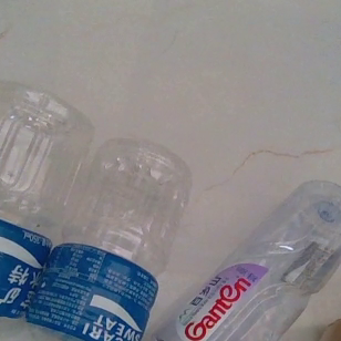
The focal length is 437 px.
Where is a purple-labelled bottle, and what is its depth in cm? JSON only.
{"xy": [252, 296], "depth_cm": 24.1}
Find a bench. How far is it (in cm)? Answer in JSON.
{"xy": [230, 52], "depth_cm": 36.1}
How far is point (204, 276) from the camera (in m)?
0.295
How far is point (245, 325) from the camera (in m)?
0.235
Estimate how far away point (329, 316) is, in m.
0.303
